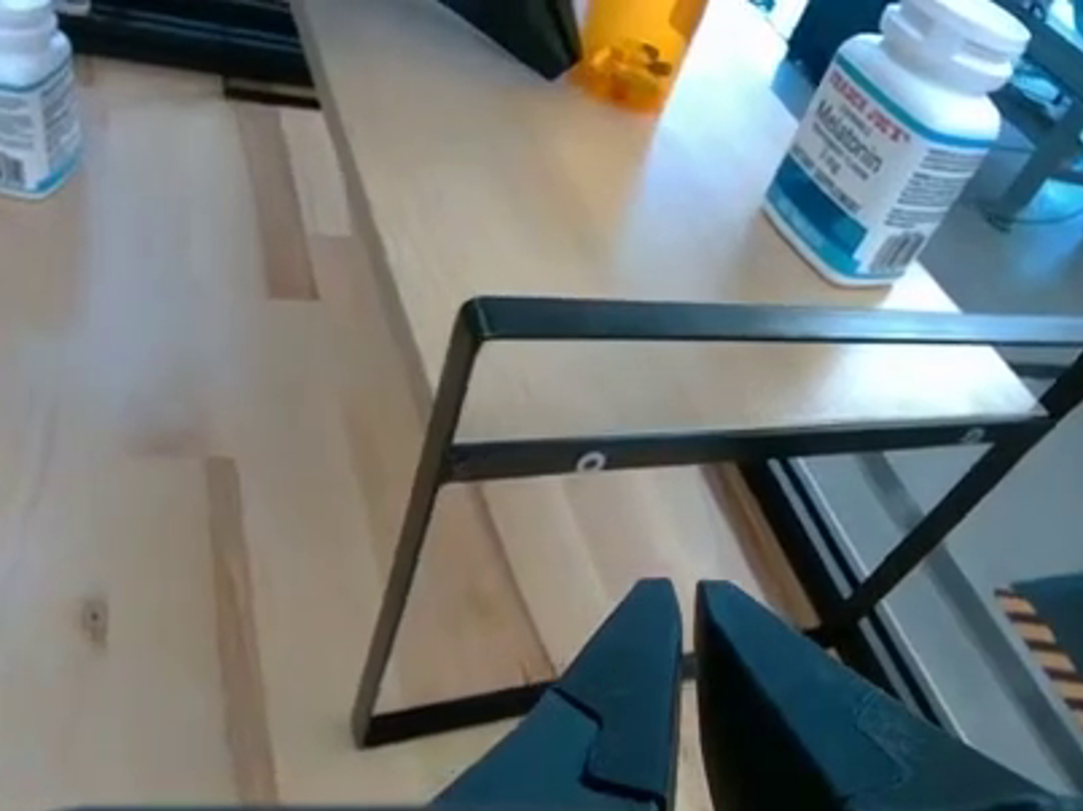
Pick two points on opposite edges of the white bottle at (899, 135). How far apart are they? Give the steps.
True span ≈ 5.5 cm
Edges: (817, 86), (970, 177)
Span in the image = √((970 - 817)² + (177 - 86)²) = 178 px
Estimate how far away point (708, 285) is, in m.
0.256
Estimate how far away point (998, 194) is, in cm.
323.3
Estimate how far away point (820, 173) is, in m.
0.275
